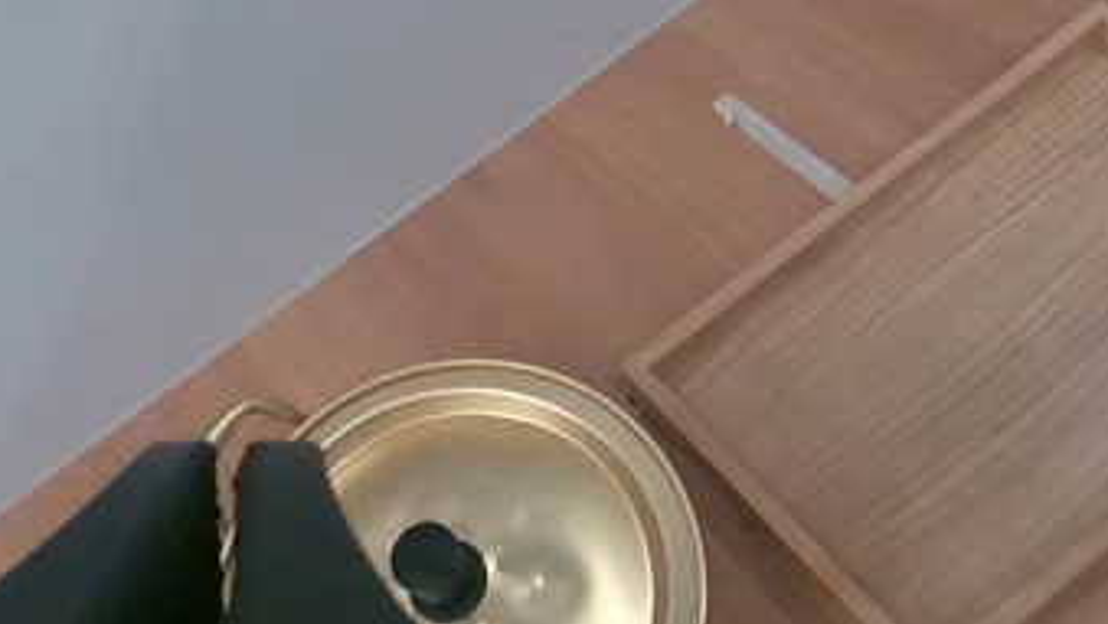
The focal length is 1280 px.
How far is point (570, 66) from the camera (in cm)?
62.1
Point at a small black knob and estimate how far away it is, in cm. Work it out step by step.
Location: (436, 570)
Edges: (402, 535), (473, 607)
Size in the image = sqrt((473 - 402)**2 + (607 - 535)**2) = 101 px
Real size ~ 3.3 cm
Distance = focal length * real size / size in the image = 1280 * 3.3 / 101 = 41.8 cm
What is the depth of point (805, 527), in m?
0.461
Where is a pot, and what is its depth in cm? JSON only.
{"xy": [518, 508], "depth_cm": 43.1}
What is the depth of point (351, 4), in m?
0.524
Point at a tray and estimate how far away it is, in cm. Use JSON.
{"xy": [1076, 295], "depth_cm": 47.8}
